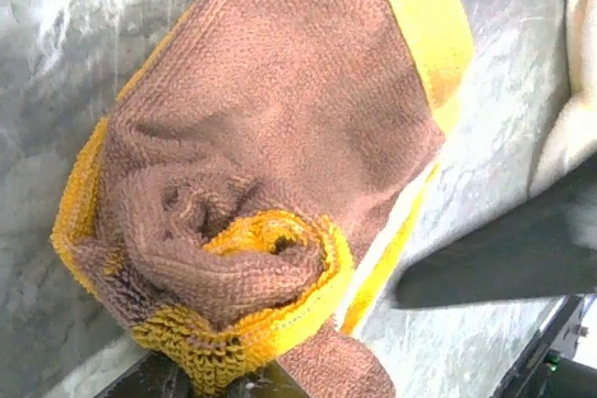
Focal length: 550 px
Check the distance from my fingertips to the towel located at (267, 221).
1.5 inches.
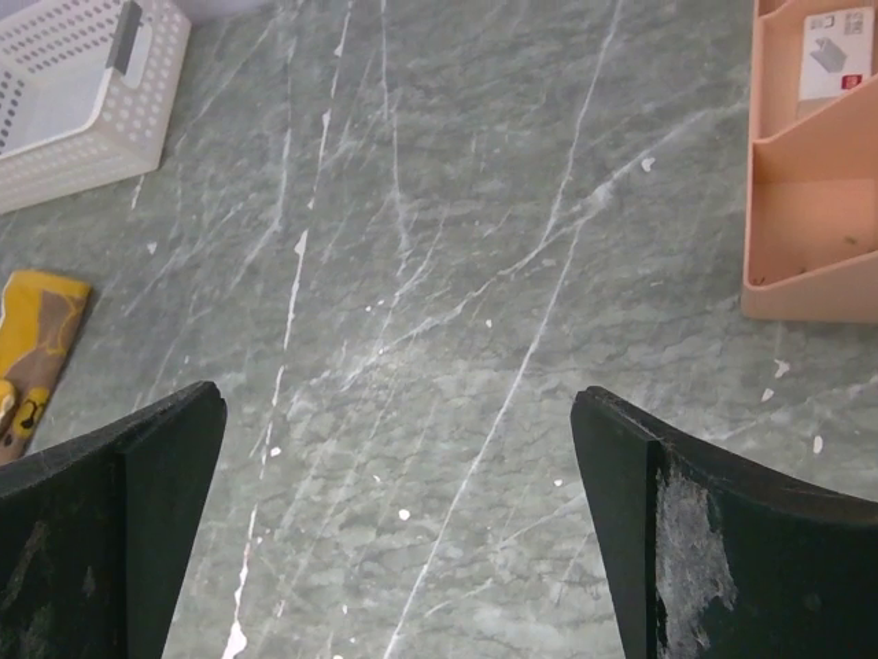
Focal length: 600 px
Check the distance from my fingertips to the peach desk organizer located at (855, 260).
8.2 inches.
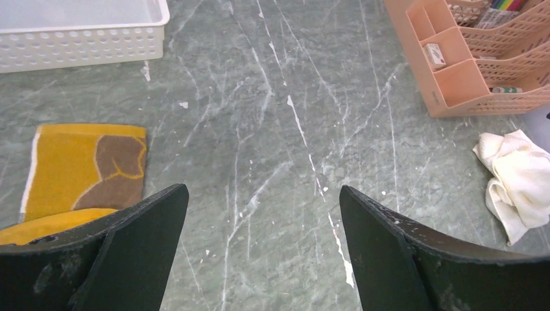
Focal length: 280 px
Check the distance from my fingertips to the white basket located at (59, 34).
14.0 inches.
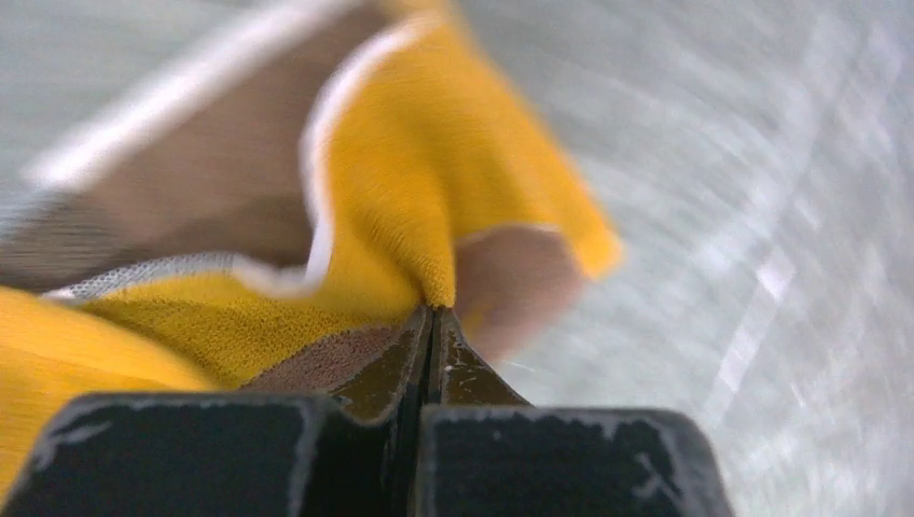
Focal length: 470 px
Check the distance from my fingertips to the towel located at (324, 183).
2.1 inches.
